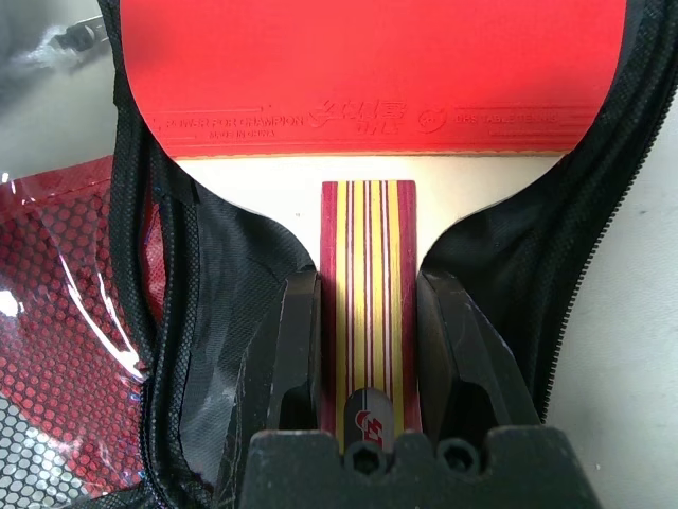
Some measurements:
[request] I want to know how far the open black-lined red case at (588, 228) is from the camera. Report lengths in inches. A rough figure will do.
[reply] 5
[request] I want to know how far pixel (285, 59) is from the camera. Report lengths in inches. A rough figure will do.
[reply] 4
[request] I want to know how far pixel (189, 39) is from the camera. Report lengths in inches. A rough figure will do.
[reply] 4
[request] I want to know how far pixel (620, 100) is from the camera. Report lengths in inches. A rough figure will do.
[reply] 5
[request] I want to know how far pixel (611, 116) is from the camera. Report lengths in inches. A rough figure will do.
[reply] 5
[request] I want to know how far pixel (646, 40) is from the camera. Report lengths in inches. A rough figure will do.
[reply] 5
